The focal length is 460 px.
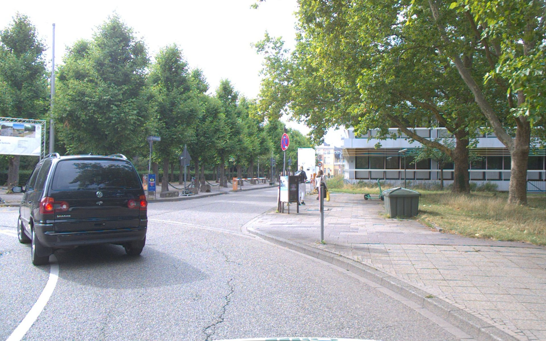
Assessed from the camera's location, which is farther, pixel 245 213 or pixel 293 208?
pixel 293 208

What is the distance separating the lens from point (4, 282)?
248 inches

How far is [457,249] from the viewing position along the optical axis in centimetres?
799

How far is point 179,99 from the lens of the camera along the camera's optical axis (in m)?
31.3

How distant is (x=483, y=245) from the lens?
331 inches

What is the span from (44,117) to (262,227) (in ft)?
69.8

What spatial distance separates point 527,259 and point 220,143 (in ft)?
109

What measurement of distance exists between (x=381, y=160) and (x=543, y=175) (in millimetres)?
14675

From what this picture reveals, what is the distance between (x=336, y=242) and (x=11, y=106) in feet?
81.5

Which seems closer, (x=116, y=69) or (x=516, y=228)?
(x=516, y=228)

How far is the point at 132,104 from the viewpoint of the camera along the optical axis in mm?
25813

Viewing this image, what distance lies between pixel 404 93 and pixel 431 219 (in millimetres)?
17200

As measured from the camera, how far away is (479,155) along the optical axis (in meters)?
41.2

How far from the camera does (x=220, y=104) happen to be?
39.3m

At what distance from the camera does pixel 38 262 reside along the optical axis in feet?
22.9

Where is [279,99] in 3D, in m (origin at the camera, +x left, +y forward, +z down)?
(-0.12, 25.58, -3.62)

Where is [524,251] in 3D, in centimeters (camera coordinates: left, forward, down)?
(-416, 772, 134)

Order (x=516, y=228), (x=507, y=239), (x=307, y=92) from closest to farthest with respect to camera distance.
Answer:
(x=507, y=239) < (x=516, y=228) < (x=307, y=92)

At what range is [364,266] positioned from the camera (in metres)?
6.78

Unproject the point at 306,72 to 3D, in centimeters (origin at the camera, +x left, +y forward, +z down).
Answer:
(-158, 2498, -493)

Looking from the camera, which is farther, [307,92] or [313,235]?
[307,92]

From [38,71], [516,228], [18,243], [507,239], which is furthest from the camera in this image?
[38,71]

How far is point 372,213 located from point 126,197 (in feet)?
34.2
